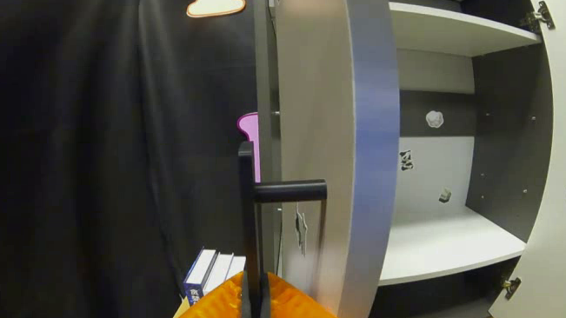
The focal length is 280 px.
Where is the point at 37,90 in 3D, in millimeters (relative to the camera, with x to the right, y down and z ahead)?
(-297, -95, 231)

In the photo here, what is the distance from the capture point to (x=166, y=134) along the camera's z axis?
0.373 meters

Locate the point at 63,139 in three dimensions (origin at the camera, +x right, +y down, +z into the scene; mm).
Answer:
(-273, -27, 269)

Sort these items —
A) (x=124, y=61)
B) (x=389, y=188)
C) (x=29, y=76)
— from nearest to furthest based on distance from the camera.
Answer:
(x=389, y=188) < (x=29, y=76) < (x=124, y=61)

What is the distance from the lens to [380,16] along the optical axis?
79 mm

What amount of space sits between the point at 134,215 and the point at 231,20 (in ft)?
1.146

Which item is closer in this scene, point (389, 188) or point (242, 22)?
point (389, 188)

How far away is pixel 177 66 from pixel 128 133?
131 mm

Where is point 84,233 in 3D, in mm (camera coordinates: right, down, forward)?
(-262, 116, 291)

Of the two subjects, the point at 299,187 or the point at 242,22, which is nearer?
the point at 299,187

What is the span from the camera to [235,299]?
10.7 cm

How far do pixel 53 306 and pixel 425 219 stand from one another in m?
0.505

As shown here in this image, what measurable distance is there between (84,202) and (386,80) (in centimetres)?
37.3

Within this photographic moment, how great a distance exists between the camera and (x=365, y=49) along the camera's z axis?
8.2cm

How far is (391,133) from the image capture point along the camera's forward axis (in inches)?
3.39

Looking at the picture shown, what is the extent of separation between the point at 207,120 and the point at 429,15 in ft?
1.017

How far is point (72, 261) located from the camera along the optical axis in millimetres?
271

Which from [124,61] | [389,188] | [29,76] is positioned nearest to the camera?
[389,188]

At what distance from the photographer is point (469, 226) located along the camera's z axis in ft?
0.790

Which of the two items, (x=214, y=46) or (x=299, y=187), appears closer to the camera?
(x=299, y=187)

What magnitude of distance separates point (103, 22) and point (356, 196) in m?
0.422

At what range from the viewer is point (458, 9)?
25.2 cm

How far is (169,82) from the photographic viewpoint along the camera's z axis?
0.360 m
